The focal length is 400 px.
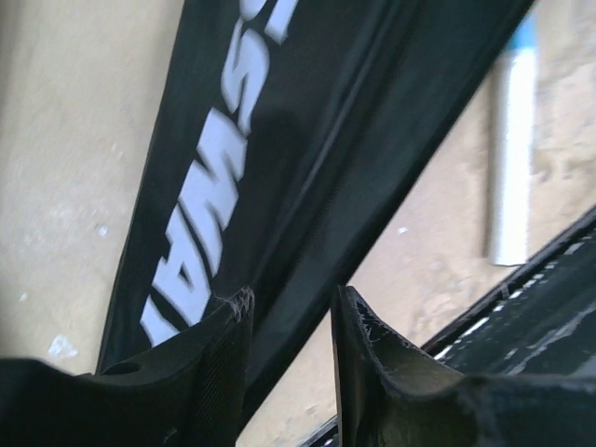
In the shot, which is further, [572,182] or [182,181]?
[572,182]

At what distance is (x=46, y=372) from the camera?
3.9 centimetres

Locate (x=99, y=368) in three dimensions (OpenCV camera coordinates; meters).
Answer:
(-0.135, 0.099, 0.279)

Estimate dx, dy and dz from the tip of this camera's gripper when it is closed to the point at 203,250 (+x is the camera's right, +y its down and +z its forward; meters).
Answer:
(-0.064, -0.009, 0.124)

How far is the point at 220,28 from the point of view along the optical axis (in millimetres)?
242

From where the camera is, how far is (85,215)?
0.26m

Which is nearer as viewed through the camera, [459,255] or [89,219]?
[89,219]

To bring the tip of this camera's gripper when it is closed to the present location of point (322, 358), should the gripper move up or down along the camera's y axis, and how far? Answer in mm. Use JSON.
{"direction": "down", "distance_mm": 80}

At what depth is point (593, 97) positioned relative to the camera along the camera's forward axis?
322 mm

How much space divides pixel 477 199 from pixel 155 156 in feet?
0.80

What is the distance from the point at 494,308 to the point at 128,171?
0.31 metres

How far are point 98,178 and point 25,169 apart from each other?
0.131 feet

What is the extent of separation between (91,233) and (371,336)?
22.7cm

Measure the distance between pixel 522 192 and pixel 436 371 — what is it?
0.28m

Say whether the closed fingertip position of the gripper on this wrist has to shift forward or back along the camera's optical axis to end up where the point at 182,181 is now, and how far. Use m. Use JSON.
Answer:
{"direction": "forward", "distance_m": 0.112}

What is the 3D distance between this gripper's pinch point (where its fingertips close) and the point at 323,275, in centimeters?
14.8

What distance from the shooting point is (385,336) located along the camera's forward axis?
0.10m

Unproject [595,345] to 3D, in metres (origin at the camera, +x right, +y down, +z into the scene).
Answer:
(0.286, 0.118, 0.363)

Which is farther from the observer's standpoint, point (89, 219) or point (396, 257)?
point (396, 257)

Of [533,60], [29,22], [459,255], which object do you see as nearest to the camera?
[29,22]

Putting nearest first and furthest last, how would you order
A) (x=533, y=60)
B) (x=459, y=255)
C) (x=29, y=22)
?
(x=29, y=22) → (x=533, y=60) → (x=459, y=255)

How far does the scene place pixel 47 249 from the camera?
0.856ft

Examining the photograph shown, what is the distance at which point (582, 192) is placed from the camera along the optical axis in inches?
13.30

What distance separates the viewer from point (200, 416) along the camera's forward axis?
0.248 ft

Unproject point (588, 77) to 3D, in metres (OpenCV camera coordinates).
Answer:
(0.242, -0.122, 0.317)

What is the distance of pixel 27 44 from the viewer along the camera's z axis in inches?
9.40

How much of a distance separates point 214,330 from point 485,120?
0.29 metres
